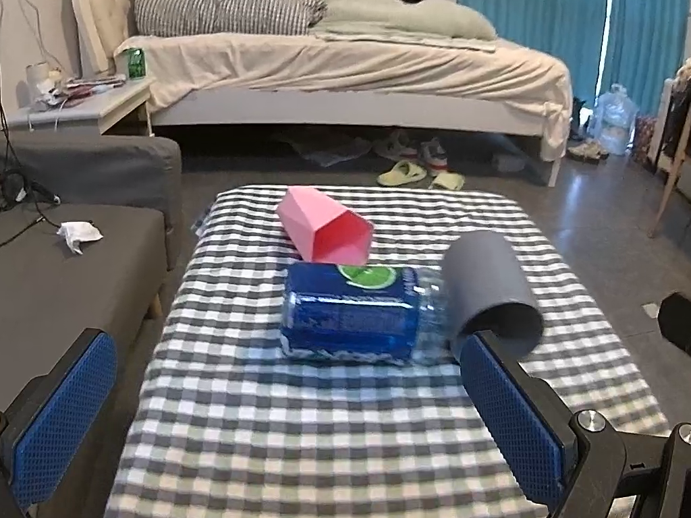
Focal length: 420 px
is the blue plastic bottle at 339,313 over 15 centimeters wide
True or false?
false

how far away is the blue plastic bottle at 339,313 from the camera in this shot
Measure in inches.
10.1 inches

